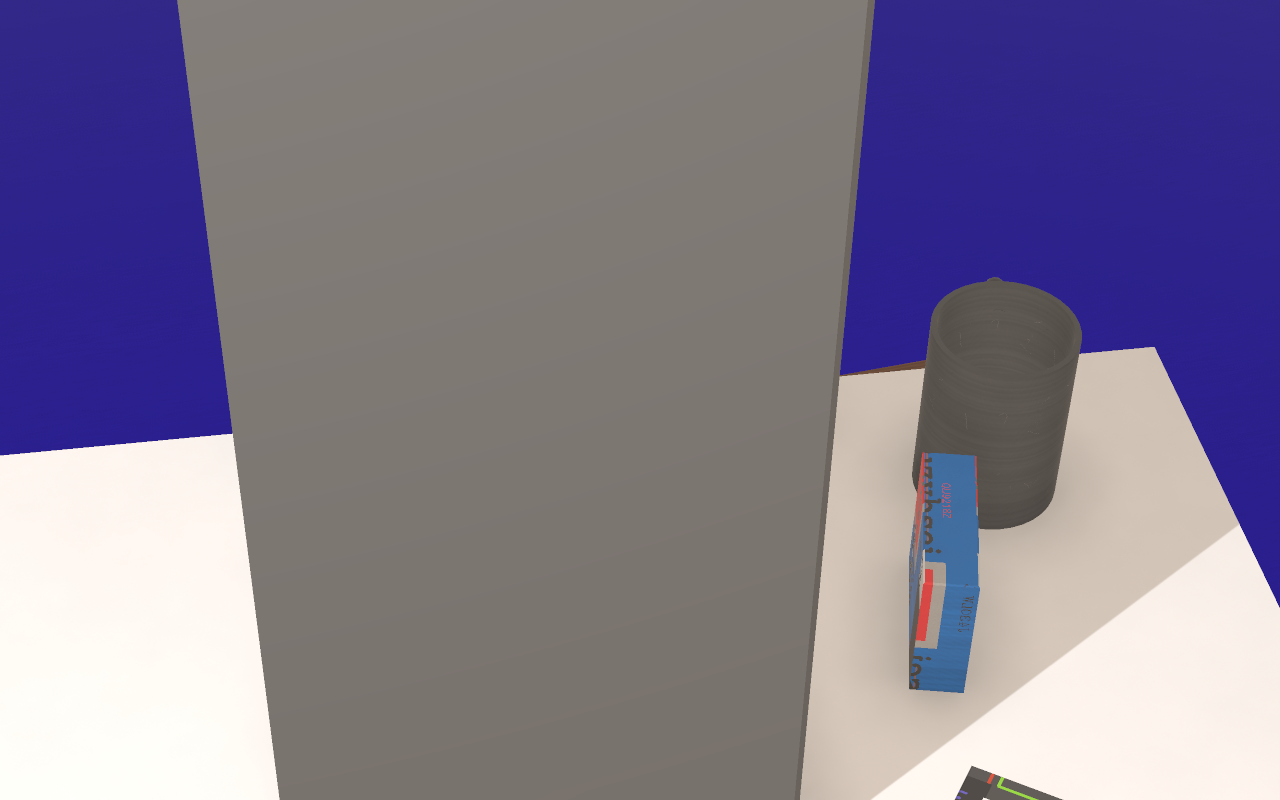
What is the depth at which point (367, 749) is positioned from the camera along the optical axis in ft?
3.278

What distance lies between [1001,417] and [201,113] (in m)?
0.531

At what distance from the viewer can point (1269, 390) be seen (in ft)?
8.727

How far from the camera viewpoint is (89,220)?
284.7 cm

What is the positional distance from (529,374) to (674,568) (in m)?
0.120

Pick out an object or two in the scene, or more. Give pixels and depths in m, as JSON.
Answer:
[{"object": "box", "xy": [943, 573], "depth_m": 1.124}]

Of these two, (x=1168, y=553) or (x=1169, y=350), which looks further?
(x=1169, y=350)

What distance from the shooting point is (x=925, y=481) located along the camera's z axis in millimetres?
1169

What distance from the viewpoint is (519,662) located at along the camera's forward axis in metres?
0.978

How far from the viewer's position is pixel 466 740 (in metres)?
1.005

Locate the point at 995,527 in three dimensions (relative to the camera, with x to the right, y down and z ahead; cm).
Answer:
(18.0, 6.5, 124.9)

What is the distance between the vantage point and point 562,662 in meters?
0.982

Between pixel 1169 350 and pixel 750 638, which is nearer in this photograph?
pixel 750 638

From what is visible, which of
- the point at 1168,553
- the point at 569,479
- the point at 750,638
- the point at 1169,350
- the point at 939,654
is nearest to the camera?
the point at 569,479

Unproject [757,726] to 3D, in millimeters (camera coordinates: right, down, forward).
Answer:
(49, 136, 1028)

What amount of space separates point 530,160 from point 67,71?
7.795ft

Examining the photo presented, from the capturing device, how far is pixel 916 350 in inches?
106.29

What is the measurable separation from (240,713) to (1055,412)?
0.419 m
